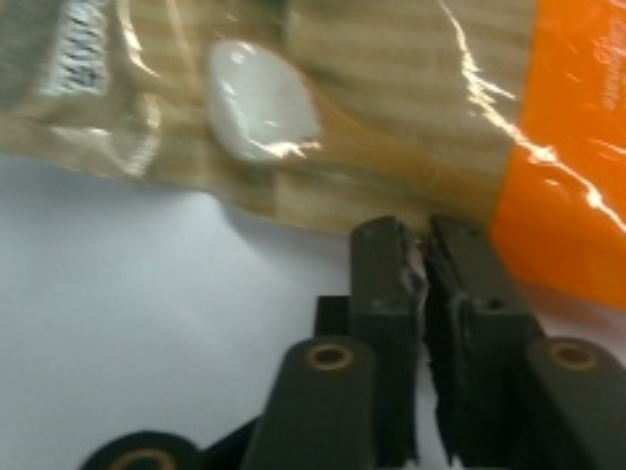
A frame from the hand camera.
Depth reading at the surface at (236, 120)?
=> 11.1 centimetres
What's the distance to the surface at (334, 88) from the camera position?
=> 10.7 centimetres
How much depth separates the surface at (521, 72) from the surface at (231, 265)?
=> 2.4 centimetres
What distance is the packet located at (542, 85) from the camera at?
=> 10.2 centimetres
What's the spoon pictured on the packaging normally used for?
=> Scooping or eating food
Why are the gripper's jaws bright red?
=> They aren't red, the jaws are black or dark grey.
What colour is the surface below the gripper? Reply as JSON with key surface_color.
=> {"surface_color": "white"}
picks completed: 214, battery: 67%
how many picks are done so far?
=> 214 picks
